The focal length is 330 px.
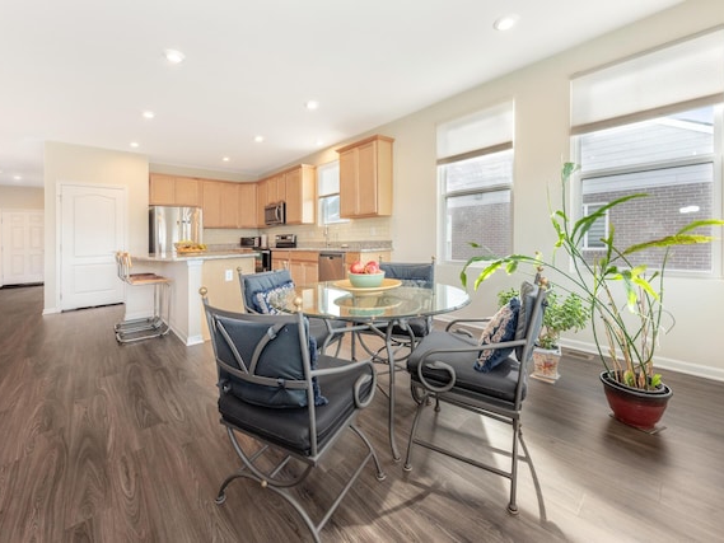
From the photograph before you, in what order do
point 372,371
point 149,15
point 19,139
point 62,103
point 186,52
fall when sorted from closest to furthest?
1. point 372,371
2. point 149,15
3. point 186,52
4. point 62,103
5. point 19,139

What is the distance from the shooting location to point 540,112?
3.29 metres

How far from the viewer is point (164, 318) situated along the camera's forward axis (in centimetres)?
422

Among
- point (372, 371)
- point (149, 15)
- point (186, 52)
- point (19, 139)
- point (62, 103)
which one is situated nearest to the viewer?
point (372, 371)

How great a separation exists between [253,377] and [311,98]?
3.65 metres

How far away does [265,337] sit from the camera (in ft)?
3.46

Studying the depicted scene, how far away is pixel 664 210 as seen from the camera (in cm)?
277

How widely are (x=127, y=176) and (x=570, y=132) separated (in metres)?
6.50

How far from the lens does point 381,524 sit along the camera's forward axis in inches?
49.9

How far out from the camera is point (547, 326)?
8.38 feet

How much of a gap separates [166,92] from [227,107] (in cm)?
67

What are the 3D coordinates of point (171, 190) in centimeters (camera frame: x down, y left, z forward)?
(-159, 375, 636)

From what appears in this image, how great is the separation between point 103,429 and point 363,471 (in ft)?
5.05

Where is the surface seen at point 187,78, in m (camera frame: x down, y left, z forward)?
(-1.95, 1.76, 3.28)

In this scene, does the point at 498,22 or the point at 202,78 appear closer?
the point at 498,22

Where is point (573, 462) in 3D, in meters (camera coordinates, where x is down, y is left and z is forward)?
(0.92, -1.01, 1.64)

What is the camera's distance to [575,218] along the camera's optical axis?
125 inches

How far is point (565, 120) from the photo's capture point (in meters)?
3.14

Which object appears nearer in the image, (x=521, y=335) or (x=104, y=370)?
(x=521, y=335)

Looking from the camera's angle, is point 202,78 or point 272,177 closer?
point 202,78

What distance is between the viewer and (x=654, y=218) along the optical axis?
2.82 meters

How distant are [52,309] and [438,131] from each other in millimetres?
6283

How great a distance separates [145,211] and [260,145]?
242 cm
